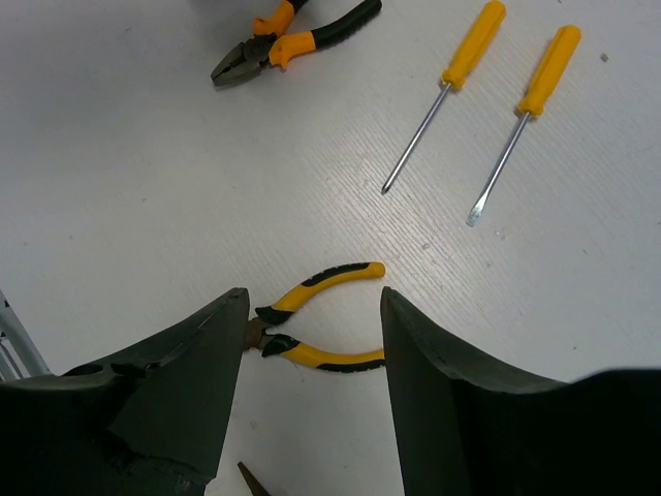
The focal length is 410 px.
Prompt: Current distance from fingertips to the screwdriver @ (549,71) (cm)? Roughly is fine. Say it as you would aloud.
Response: twenty-six centimetres

Prompt: Does the end effector have to travel left to line up with the pliers @ (270,49)? Answer yes or no.
Response: yes

Prompt: What forward distance along the tool axis separates the fingertips from the pliers @ (270,49) (cm)? Roughly is fine. Say it as you would aloud.
Response: twenty-three centimetres

